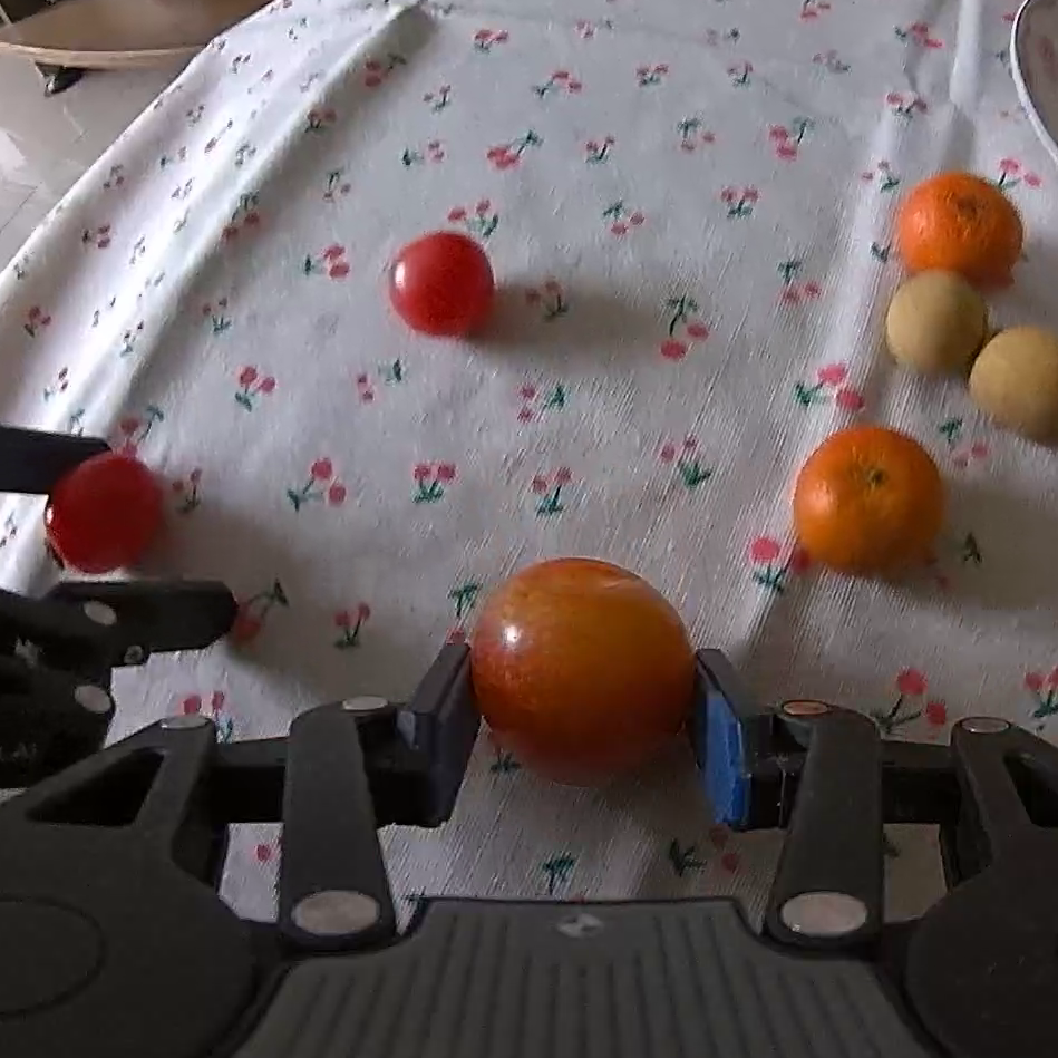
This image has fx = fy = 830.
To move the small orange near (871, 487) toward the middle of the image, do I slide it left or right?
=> left
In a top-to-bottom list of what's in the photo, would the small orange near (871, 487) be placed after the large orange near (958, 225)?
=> yes
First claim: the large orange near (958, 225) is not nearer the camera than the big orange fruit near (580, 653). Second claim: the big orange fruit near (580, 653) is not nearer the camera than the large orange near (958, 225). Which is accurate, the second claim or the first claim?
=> the first claim
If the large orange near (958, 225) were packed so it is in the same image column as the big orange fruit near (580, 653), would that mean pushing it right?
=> no
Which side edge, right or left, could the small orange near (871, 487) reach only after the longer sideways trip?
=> left
